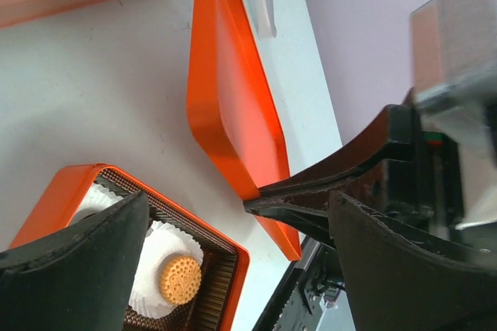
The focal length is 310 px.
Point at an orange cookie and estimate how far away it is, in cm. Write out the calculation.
Pixel: (181, 273)
Endpoints: (180, 257), (180, 304)
Size in pixels = 304 − 257 = 47 px
Actual size ≈ 4.9 cm
Distance = focal length × actual size ÷ size in pixels = 310 × 4.9 ÷ 47 = 32.3 cm
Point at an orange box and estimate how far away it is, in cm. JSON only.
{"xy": [209, 313], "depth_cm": 32.5}
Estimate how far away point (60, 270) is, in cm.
7.6
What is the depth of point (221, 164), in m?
0.176
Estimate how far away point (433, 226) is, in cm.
12.7
